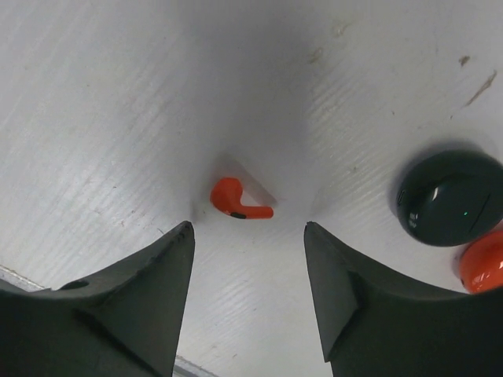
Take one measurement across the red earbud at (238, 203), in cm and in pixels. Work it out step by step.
Real span ~ 2.4 cm
Opposite edges: (216, 184), (256, 218)
Span in the image = sqrt((256 - 216)**2 + (218 - 184)**2) = 52 px
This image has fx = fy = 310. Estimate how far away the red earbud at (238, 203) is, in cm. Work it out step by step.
Depth = focal length * real span / span in the image = 310 * 2.4 / 52 = 14.3 cm
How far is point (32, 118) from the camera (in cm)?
12.5
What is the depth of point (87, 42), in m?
0.112
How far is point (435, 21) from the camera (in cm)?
11.4
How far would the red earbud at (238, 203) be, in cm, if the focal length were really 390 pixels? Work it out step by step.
Depth = focal length * real span / span in the image = 390 * 2.4 / 52 = 18.0 cm
